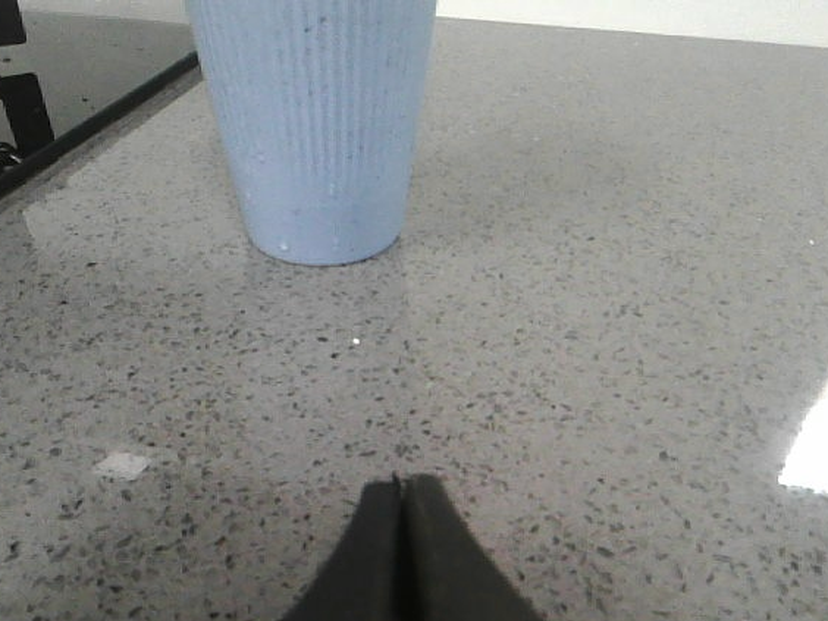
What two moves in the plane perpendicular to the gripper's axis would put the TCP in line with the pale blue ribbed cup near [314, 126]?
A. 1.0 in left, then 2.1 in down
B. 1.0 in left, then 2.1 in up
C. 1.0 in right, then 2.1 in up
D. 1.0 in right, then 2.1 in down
B.
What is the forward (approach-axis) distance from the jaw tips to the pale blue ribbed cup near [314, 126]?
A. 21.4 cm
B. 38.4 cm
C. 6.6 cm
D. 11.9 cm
D.
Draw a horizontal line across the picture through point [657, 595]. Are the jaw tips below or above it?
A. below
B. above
B.
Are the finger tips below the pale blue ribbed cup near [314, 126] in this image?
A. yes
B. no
A.
